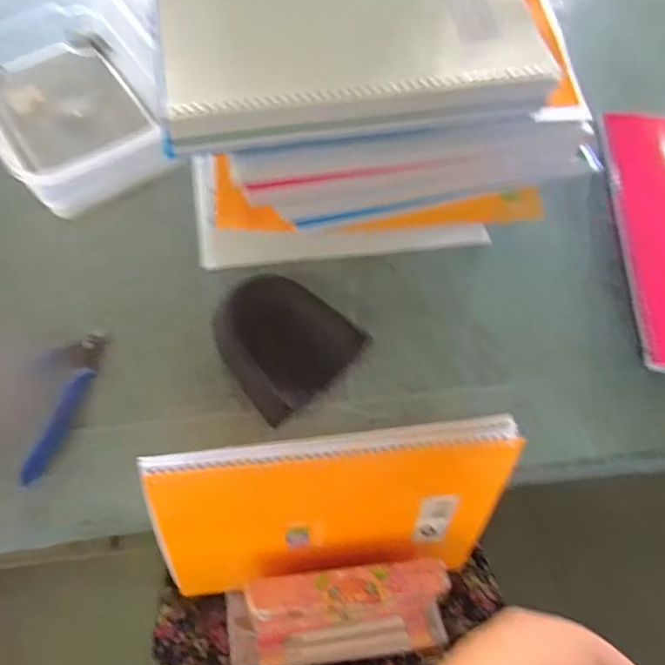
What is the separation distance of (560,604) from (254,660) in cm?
103.3

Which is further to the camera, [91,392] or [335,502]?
[335,502]

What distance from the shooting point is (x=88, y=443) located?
1.264 ft

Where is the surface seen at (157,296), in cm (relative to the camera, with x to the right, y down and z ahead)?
(-14.4, -2.8, 44.1)

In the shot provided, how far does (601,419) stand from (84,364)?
39.9 centimetres

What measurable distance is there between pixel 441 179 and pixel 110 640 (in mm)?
1242

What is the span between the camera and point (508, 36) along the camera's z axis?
1.264 ft

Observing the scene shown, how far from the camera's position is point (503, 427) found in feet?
1.265

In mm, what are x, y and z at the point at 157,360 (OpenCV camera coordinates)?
(-138, 23, 422)

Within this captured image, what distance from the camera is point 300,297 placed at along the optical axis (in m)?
0.429

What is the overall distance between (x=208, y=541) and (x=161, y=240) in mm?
258

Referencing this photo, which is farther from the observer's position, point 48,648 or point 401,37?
point 48,648

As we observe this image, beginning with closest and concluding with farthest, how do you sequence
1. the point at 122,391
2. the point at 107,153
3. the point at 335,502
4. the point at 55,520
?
the point at 55,520 < the point at 122,391 < the point at 107,153 < the point at 335,502

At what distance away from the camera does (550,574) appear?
128.4 cm

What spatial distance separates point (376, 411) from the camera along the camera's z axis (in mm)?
429

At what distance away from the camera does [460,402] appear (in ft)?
1.435

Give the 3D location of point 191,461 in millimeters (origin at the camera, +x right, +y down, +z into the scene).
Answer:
(-92, 84, 349)

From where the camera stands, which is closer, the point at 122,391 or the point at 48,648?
the point at 122,391

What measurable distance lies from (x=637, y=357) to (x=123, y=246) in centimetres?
41.8

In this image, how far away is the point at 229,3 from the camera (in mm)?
379

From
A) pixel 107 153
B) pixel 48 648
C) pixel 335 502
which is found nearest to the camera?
pixel 107 153

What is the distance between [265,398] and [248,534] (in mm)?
154

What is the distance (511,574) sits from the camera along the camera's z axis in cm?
129.9
